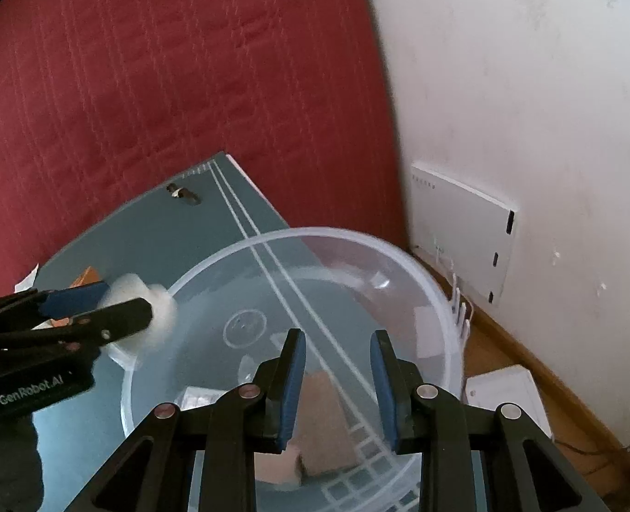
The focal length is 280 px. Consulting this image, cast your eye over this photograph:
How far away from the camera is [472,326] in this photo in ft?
2.848

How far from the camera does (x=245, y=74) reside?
22.80 inches

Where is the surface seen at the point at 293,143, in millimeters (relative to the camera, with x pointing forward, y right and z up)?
(723, -61, 302)

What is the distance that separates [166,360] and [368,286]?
173 mm

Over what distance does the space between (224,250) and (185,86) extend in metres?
0.540

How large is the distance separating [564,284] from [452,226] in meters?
0.396

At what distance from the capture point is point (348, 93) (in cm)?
71.2

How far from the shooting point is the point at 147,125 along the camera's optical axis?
1.773ft

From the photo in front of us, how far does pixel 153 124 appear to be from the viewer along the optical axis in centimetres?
54.6

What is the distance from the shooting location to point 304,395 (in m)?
0.151

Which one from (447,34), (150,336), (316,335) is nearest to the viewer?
(150,336)

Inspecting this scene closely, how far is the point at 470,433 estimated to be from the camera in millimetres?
58

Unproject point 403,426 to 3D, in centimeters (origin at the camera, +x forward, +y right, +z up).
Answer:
(6.3, 2.3, -4.5)

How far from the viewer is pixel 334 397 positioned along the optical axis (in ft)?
0.476

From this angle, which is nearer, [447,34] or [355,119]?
[447,34]

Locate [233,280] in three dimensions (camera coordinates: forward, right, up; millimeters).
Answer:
(247, -73, -21)

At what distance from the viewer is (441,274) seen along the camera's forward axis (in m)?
0.969

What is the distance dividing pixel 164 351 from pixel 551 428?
95.5cm

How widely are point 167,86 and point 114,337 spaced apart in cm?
63.9

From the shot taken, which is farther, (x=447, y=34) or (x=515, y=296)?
(x=515, y=296)

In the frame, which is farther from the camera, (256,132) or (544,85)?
(256,132)

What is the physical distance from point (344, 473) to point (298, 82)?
775 mm

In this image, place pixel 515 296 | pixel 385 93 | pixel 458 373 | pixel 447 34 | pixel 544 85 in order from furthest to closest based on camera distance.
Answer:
pixel 385 93 → pixel 515 296 → pixel 447 34 → pixel 544 85 → pixel 458 373
